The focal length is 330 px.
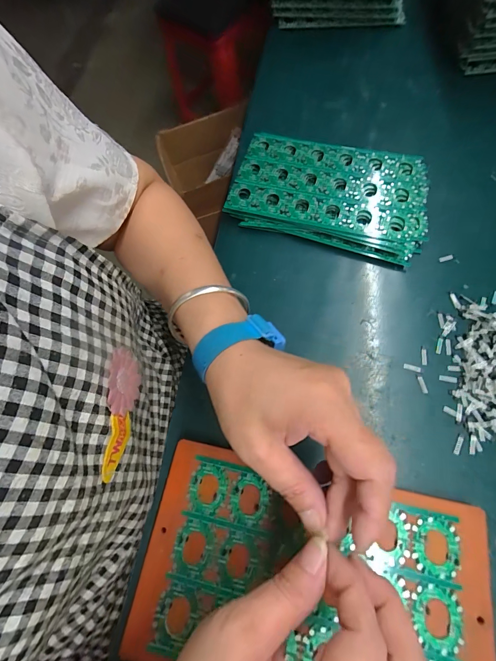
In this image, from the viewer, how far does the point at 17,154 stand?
0.148m

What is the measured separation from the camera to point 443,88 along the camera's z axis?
421mm

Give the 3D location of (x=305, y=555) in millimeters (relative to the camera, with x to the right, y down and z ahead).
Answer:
(30, 114, 180)

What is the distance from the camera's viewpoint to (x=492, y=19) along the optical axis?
36.2cm

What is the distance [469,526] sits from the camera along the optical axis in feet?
0.809

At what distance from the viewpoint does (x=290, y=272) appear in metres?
0.348

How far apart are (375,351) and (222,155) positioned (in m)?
1.043

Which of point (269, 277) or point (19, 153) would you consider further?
point (269, 277)

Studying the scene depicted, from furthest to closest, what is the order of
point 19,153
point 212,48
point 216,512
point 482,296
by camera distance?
1. point 212,48
2. point 482,296
3. point 216,512
4. point 19,153

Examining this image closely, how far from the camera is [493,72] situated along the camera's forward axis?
0.428 meters

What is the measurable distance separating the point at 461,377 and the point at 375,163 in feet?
0.820

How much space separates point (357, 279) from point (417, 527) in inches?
8.48

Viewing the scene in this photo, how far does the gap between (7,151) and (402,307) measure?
32.6cm

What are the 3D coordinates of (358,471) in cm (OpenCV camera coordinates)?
(5.3, 6.5, 16.0)

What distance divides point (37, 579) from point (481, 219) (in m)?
0.468

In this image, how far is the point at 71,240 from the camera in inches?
7.05

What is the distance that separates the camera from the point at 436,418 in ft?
0.943

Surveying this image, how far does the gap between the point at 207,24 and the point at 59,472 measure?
4.915ft

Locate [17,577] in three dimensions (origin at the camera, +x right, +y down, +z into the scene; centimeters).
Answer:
(-9.6, 10.2, 15.3)

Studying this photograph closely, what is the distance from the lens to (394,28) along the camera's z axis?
486mm

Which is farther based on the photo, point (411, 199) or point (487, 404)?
point (411, 199)

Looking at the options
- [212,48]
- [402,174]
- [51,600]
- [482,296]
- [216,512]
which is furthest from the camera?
[212,48]

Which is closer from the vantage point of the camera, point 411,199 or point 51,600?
point 51,600
